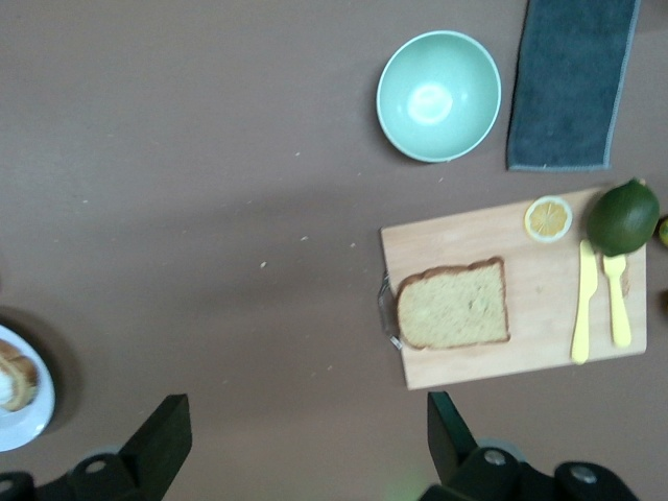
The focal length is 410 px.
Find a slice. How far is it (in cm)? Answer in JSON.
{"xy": [451, 307], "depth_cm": 52.1}
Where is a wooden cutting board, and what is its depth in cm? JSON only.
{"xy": [541, 270], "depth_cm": 52.4}
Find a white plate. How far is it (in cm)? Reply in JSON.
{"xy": [22, 425], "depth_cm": 58.9}
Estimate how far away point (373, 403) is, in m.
0.595
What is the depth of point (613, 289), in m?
0.525
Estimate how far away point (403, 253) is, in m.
0.522
